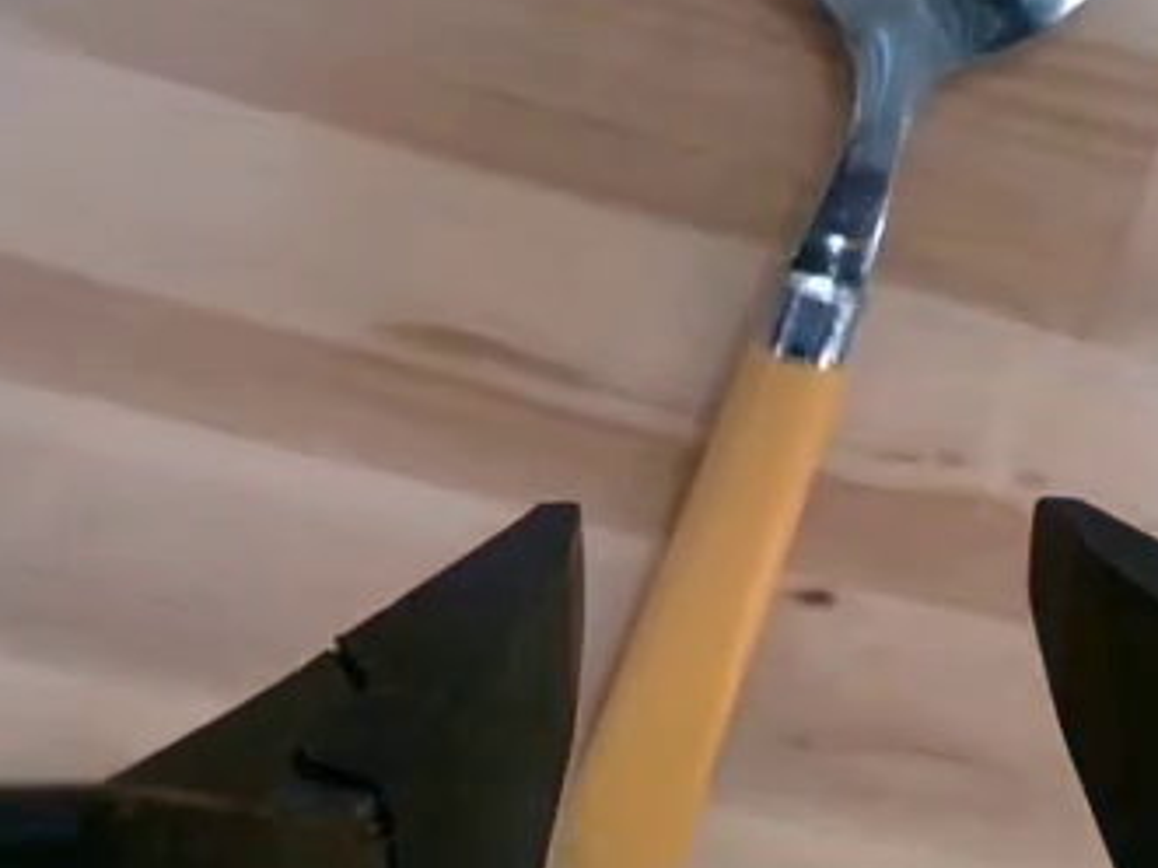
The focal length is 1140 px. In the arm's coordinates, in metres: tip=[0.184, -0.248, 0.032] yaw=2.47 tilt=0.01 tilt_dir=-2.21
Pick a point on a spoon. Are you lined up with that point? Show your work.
Spoon: at (851, 278)
Spot straight below the gripper: (797, 386)
Gap right in the image: about 0.007 m
Gap up in the image: about 0.014 m
Image right, in the arm's axes = (cos(yaw), sin(yaw)) = (cos(2.47), sin(2.47)) = (-0.783, 0.622)
Image up, in the arm's axes = (-sin(yaw), cos(yaw)) = (-0.622, -0.783)
Move = gap right * image right + gap up * image up = 0.007 * (-0.783, 0.622) + 0.014 * (-0.622, -0.783) = (-0.014, -0.007) m
Target = tip + move = (0.184, -0.248) + (-0.014, -0.007) = (0.170, -0.255) m
Distance to move = sqrt((-0.014)^2 + (-0.007)^2) = 0.016 m
Lined up (within 0.02 m)? 0.016 < 0.02, so yes
